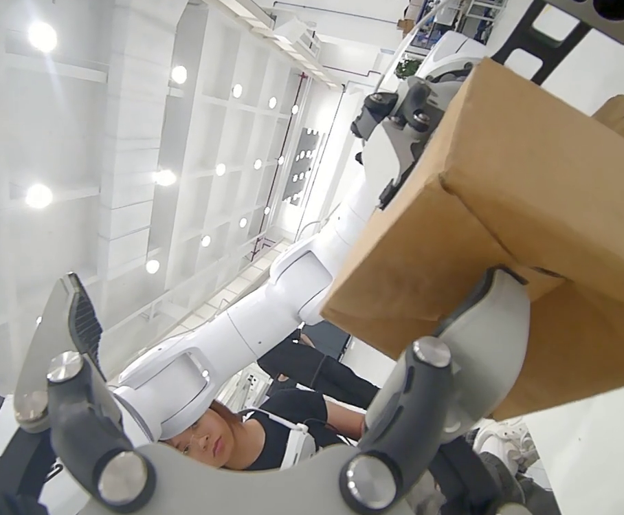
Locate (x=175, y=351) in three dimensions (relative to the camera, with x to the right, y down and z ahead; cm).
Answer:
(-20.3, 13.8, 46.8)

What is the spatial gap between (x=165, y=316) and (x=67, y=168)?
2.89 meters

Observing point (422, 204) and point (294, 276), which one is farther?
point (294, 276)

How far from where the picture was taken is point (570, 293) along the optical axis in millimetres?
90

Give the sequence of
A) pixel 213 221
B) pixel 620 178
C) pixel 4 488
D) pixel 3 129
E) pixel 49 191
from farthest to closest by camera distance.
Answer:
pixel 213 221 → pixel 49 191 → pixel 3 129 → pixel 620 178 → pixel 4 488

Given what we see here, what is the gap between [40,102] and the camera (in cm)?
292.0

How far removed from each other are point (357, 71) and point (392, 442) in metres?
6.38

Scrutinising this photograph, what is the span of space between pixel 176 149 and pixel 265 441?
14.914ft

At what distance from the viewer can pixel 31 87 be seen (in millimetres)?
2805

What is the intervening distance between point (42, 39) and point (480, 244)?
4.37 metres

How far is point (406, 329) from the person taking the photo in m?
0.12

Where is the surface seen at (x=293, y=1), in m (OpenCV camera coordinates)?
(-0.227, -3.378, 4.119)

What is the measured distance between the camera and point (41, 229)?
11.013 feet

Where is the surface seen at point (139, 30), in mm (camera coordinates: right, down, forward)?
(-1978, -2637, 3388)

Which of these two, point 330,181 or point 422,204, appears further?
point 330,181

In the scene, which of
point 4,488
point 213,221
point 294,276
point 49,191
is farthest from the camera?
point 213,221

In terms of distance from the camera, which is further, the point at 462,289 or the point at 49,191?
the point at 49,191

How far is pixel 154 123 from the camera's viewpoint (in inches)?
158.02

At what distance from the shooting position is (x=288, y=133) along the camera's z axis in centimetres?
646.9

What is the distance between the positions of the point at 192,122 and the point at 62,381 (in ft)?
16.62

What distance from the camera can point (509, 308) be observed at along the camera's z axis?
84 millimetres

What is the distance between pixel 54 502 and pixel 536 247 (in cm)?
36.0

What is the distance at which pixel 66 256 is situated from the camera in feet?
12.27
